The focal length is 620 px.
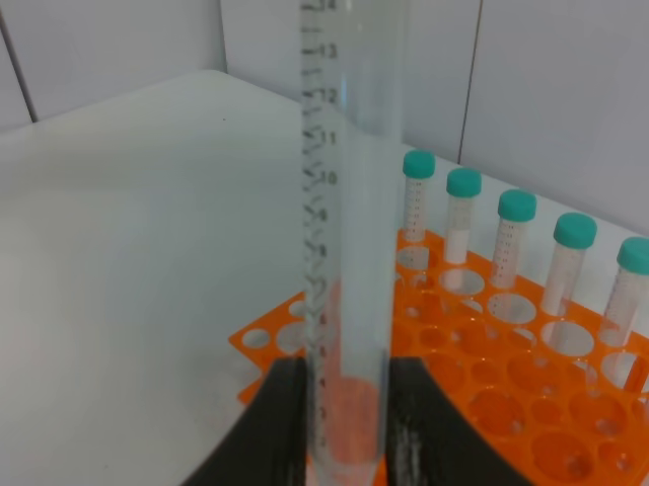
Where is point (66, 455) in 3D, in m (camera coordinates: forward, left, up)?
(0.349, 0.146, -0.118)

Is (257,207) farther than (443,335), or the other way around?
(257,207)

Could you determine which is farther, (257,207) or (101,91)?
(101,91)

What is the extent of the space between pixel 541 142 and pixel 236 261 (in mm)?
288

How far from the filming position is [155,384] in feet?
1.279

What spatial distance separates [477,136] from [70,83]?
44.7 cm

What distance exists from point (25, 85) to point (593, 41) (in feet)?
1.822

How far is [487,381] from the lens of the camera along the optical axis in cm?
34.4

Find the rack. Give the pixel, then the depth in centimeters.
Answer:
(487, 396), 33.7 centimeters

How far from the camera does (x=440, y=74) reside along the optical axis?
1.936 feet

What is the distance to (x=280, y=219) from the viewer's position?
0.536 m

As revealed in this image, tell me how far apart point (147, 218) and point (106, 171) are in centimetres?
9.8

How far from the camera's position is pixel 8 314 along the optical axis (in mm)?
438

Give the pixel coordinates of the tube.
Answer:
(350, 233)

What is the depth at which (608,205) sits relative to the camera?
0.535 m

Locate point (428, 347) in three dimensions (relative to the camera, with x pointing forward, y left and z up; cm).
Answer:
(36.3, -5.9, -6.1)

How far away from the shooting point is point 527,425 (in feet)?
1.041

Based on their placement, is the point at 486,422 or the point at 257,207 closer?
the point at 486,422

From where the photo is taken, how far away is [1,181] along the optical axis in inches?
22.95
